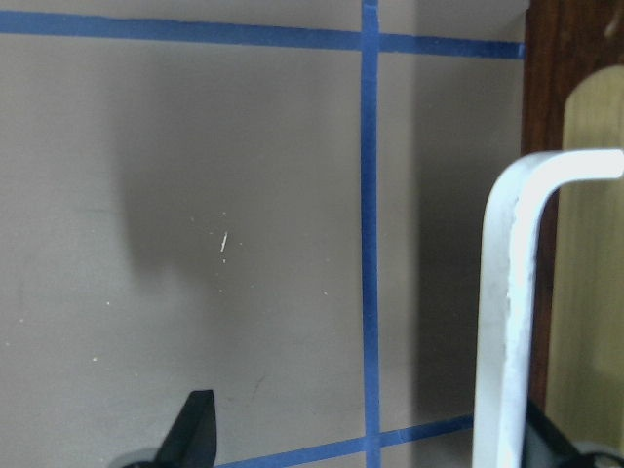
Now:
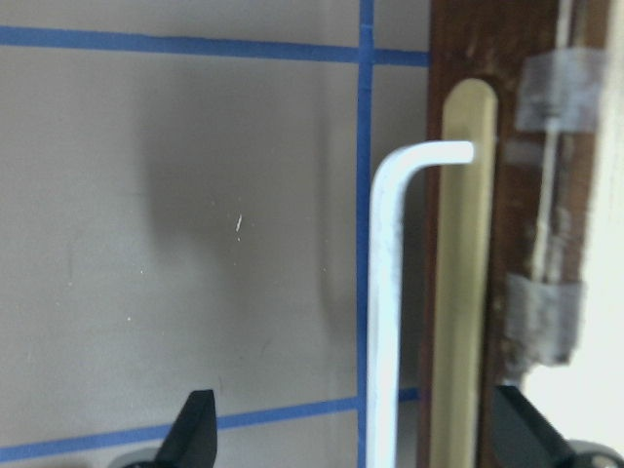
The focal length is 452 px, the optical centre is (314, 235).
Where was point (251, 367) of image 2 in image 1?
[241, 408]
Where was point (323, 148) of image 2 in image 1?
[322, 151]
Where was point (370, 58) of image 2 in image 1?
[374, 45]
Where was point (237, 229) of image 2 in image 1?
[222, 249]
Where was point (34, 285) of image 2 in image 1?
out of view
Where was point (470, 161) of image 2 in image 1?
moved
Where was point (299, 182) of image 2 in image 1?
[295, 192]
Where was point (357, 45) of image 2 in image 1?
[359, 29]
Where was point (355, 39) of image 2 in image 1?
[357, 22]
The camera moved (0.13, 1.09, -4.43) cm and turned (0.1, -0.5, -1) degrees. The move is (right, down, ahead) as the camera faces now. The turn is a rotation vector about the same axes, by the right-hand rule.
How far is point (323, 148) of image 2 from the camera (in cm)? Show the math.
Match in image 1: (322, 151)
Lens distortion: small
Without the rotation = (322, 151) rotated by (-0.1, 0.5, 1) degrees = (327, 152)
Shift in x = 327 − 323 = 4 px, too small to triangulate
Depth by eye ≈ 29.7 cm
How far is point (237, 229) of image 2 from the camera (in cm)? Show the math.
Match in image 1: (222, 249)
Lens distortion: small
Without the rotation = (222, 249) rotated by (-0.1, 0.5, 1) degrees = (226, 248)
Shift in y = 248 − 229 = 19 px
Pixels from centre = 248 − 235 = 13 px
Depth = (focal length × move down − pixels from centre × move ahead) / shift = (452 × 1.09 − 13 × (-4.43)) / 19 = (492.68 − (-57.59)) / 19 = 550.27 / 19 = 29.0 cm
